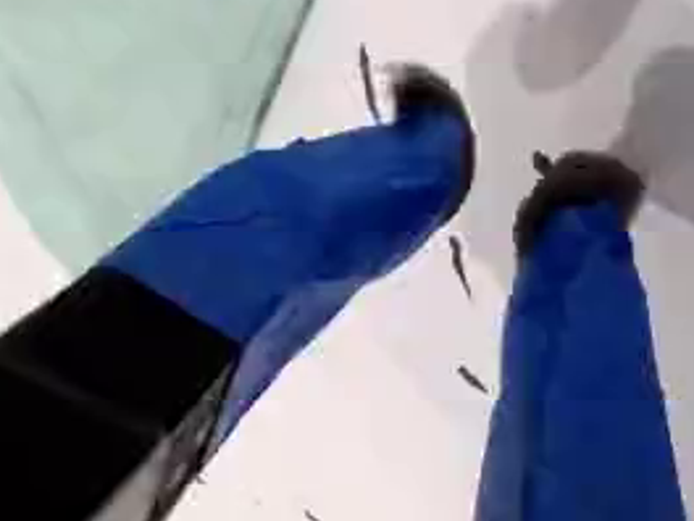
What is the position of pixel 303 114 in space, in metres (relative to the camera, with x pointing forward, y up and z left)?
(0.194, 0.021, 0.006)

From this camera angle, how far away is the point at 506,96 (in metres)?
0.165

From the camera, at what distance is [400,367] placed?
203 millimetres

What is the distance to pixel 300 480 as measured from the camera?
239mm

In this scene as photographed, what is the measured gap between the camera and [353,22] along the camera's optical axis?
0.180 meters

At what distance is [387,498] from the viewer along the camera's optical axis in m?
0.221

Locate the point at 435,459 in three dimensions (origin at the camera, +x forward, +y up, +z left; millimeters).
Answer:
(207, -32, -14)

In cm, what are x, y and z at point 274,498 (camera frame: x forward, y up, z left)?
(24.8, -4.5, 1.4)

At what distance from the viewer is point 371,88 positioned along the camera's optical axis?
182 millimetres

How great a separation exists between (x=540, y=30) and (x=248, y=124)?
60 mm

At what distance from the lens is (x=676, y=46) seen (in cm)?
14.4

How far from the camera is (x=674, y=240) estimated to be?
15.6 centimetres

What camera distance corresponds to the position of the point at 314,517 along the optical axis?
9.48 inches
